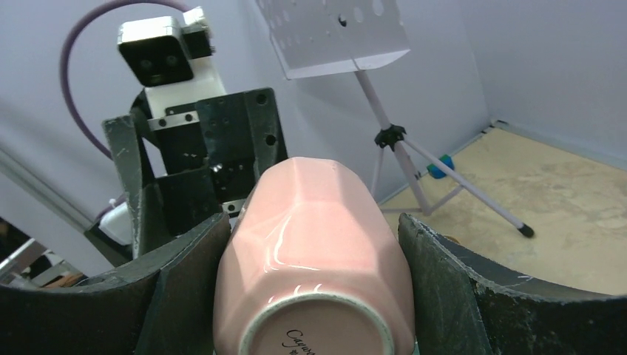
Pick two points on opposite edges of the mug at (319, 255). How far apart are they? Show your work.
Real span ≈ 6.7 cm
Endpoints: (222, 255), (404, 255)
Apparent span = 404 − 222 = 182 px
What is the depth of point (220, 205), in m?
0.27
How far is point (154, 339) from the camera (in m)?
0.08
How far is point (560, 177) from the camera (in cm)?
66.7
